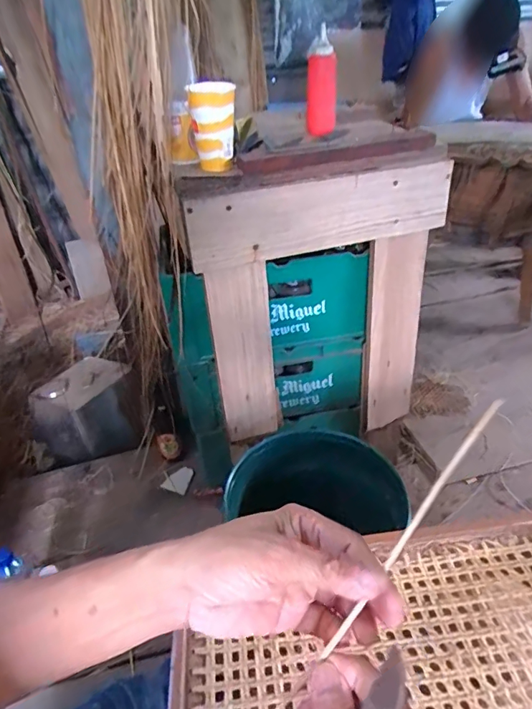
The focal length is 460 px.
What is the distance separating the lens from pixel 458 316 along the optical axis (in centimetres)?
185.1

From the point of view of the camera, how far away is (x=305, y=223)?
0.784 metres

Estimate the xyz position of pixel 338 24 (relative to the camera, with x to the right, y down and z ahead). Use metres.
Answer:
(0.363, -1.661, 2.309)

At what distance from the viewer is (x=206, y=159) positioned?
732 millimetres

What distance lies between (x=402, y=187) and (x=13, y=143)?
2.334m

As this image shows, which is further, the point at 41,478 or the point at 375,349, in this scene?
the point at 41,478

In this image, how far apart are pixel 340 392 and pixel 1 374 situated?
1690 millimetres

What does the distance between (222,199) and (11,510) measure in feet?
3.541

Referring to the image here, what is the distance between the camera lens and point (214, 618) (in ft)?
0.902

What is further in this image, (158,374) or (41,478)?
(41,478)

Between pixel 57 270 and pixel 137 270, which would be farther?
pixel 57 270

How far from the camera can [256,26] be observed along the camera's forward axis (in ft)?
7.085

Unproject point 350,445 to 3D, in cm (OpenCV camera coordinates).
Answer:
(15.9, 17.2, 86.4)

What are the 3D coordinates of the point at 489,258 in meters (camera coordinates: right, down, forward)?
(1.034, -0.443, 2.124)

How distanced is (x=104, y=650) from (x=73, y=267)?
2356 millimetres

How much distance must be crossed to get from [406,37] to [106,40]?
2.283m

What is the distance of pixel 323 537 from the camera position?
0.287 metres

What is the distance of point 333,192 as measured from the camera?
76.9 centimetres

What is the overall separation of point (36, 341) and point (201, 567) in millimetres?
2017

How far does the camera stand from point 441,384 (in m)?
1.475

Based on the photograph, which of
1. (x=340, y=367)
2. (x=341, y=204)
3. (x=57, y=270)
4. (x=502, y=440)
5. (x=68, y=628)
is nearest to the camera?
(x=68, y=628)

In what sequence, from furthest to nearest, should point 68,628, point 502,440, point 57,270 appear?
point 57,270 → point 502,440 → point 68,628

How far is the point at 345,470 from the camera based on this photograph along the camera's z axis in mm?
870
